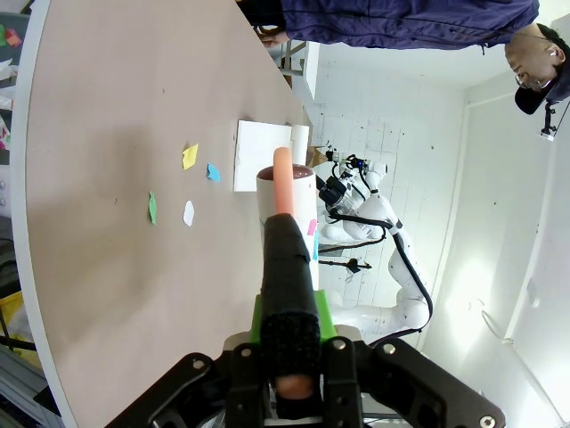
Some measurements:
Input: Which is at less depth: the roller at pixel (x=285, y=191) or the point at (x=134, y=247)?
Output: the roller at pixel (x=285, y=191)
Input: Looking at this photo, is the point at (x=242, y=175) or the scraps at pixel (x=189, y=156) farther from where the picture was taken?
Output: the point at (x=242, y=175)
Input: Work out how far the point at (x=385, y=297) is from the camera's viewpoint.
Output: around 408.0 cm
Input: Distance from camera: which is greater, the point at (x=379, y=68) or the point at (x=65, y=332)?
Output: the point at (x=379, y=68)
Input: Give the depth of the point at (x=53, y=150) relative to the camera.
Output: around 12.7 cm
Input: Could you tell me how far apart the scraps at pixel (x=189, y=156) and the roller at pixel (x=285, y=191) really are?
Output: around 14.9 cm
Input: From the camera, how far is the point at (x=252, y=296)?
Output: around 72.3 cm
